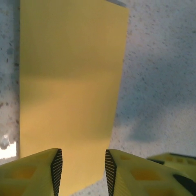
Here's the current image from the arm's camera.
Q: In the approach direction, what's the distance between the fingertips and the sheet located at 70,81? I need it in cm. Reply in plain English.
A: The remaining forward travel before the fingers are even with the sheet located at 70,81 is 7 centimeters.
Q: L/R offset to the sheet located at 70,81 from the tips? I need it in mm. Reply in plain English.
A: The arm's lateral step to align the jaws with the sheet located at 70,81 is 13 millimeters left.
